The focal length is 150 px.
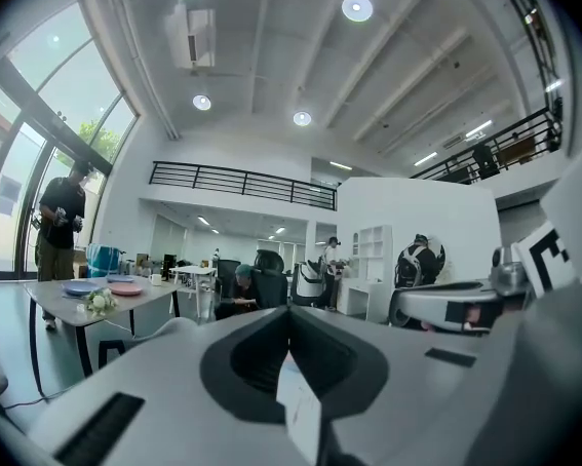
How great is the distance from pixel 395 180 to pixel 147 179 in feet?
21.701

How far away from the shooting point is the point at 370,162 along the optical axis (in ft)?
19.521

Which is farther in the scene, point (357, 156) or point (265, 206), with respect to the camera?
point (357, 156)

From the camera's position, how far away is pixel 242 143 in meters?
4.647

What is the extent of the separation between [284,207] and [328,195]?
5.754 ft

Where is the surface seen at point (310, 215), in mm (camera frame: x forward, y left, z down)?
(4722, -600, -550)

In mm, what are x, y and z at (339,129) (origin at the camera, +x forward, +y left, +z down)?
(5436, -1964, -4136)

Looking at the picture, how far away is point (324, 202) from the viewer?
5087mm

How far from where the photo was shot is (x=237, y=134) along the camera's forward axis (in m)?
4.628

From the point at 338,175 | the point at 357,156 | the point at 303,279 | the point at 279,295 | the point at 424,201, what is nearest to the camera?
the point at 279,295

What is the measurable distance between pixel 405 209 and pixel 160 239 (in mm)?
7465

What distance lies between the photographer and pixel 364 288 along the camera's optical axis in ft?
8.589

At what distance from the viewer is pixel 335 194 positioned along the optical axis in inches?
206.78

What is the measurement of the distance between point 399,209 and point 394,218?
19.2 cm

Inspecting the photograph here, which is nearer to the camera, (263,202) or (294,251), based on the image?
(263,202)

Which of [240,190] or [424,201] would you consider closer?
[424,201]

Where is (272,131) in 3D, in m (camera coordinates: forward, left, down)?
(4.960, 0.638, -3.637)

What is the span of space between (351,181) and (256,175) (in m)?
2.888

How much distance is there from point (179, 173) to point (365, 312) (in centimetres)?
622.1

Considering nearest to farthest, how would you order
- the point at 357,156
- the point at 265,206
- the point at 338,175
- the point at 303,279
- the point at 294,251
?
the point at 303,279 → the point at 265,206 → the point at 357,156 → the point at 338,175 → the point at 294,251

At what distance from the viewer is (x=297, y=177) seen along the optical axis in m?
5.004

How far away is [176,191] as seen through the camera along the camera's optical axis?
12.312 feet

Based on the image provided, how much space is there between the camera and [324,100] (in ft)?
13.688
